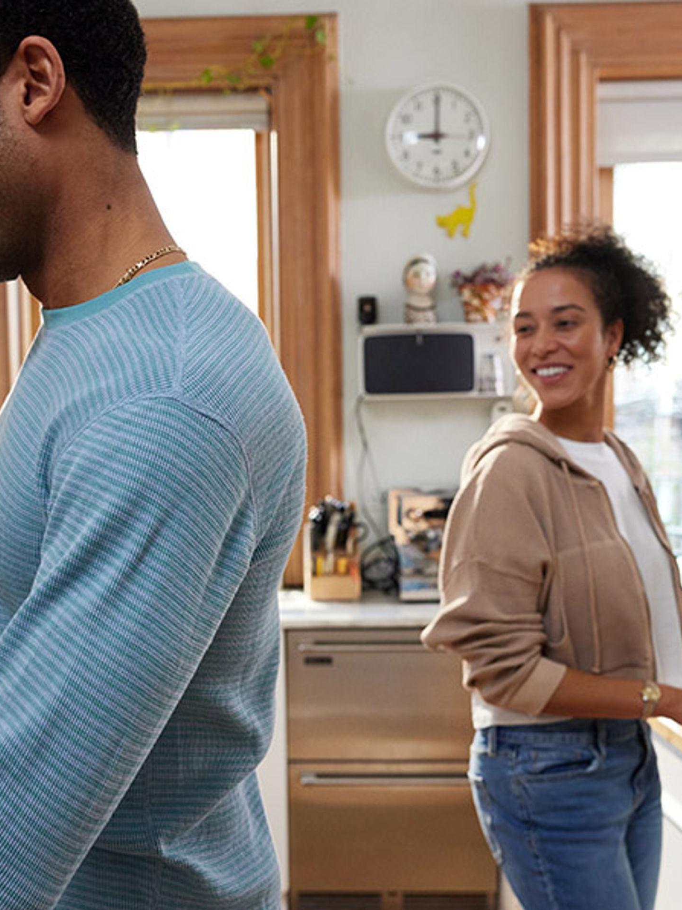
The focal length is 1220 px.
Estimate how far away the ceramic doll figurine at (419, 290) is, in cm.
365.8
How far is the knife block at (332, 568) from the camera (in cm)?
359.4
